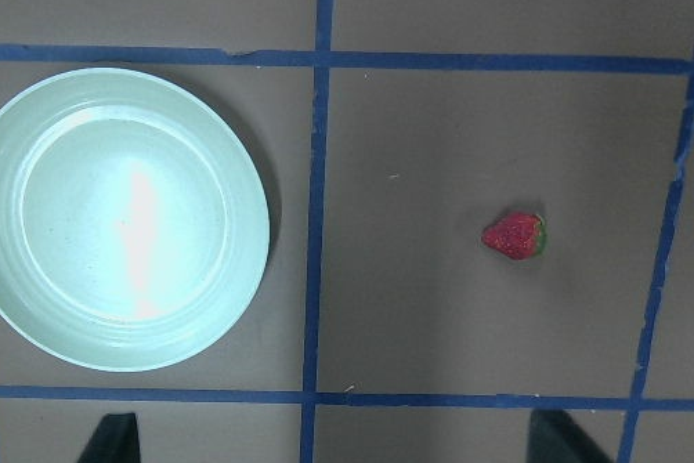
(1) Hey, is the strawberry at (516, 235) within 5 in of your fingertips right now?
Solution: no
